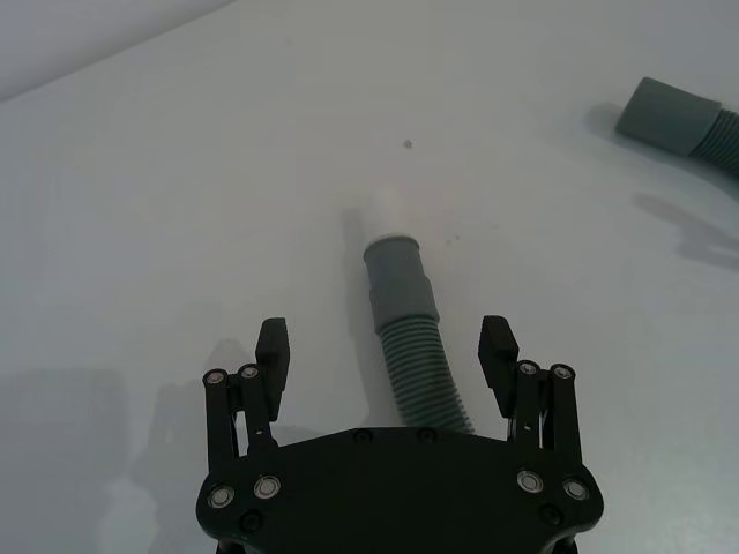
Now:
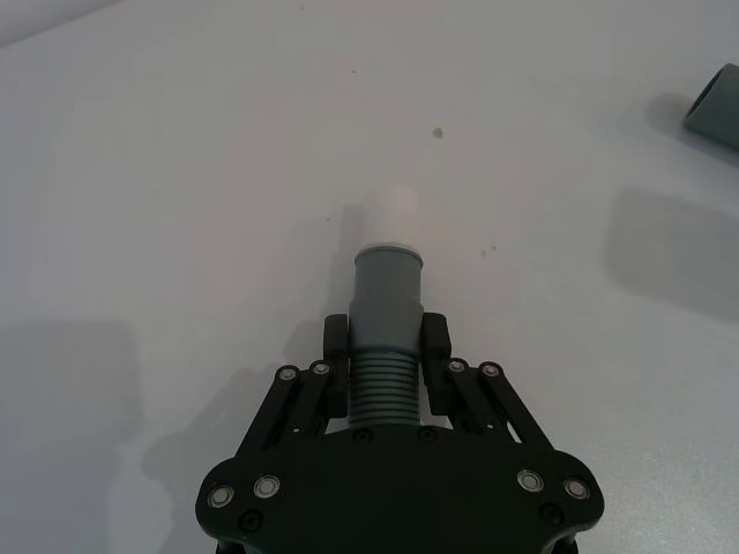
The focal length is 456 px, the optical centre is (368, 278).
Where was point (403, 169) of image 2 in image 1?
[379, 174]
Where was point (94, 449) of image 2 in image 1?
[125, 412]
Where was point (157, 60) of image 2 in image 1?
[165, 91]
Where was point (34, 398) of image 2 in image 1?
[73, 373]
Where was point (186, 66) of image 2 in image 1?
[190, 95]
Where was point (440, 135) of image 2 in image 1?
[410, 146]
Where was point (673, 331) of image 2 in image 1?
[607, 298]
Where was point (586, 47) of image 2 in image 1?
[533, 67]
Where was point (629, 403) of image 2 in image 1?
[571, 357]
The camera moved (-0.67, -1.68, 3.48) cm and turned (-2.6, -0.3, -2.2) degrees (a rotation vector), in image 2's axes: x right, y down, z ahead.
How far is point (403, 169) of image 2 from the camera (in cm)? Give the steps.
In image 1: (379, 174)
Lens distortion: small
Corrected for the turn = (379, 174) rotated by (2.6, 0.3, 2.2) degrees = (386, 153)
Disparity in x = 386 - 403 = -17 px
Pixels from centre = 386 - 368 = 18 px
Depth = (focal length × move right - pixels from centre × move ahead) / disparity = (456 × (-0.67) - 18 × 3.48) / (-17) = (-305.52 - 62.64) / (-17) = -368.16 / (-17) = 21.7 cm
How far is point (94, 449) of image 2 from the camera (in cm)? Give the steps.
In image 1: (125, 412)
Lens distortion: small
Corrected for the turn = (125, 412) rotated by (2.6, 0.3, 2.2) degrees = (126, 380)
Disparity in y = 380 - 449 = -69 px
Pixels from centre = 380 - 278 = 102 px
Depth = (focal length × move down - pixels from centre × move ahead) / disparity = (456 × (-1.68) - 102 × 3.48) / (-69) = (-766.08 - 354.96) / (-69) = -1121.04 / (-69) = 16.2 cm
